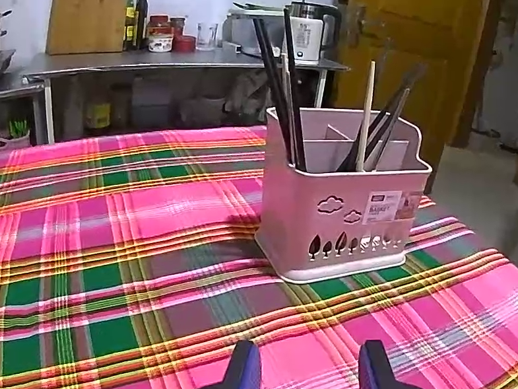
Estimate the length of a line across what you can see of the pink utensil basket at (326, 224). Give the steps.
True size ~ 17.8 cm
Opposite edges: (337, 277), (352, 110)
Size in pixels = sqrt((352 - 337)**2 + (277 - 110)**2) = 168 px
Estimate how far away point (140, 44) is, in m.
1.391
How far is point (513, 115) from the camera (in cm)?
369.8
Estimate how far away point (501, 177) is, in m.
3.021
